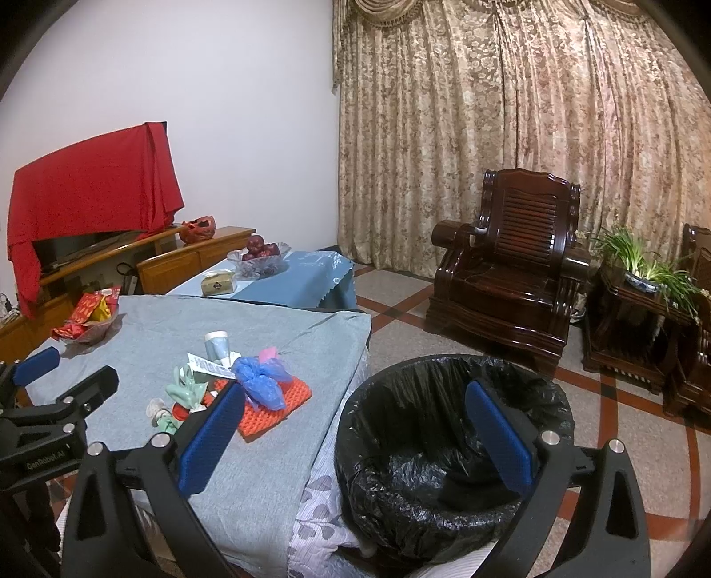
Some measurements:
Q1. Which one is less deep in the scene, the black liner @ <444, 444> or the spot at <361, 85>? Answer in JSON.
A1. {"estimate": "black liner @ <444, 444>"}

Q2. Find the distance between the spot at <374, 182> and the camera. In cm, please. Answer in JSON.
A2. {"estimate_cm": 240.0}

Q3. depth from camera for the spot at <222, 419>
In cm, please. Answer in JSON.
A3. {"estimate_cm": 9.0}

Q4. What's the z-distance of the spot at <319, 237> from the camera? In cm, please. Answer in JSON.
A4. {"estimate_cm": 270.2}

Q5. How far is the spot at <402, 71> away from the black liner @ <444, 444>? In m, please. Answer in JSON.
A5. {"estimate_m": 2.706}

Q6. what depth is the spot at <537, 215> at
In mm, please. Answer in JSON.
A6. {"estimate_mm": 1420}

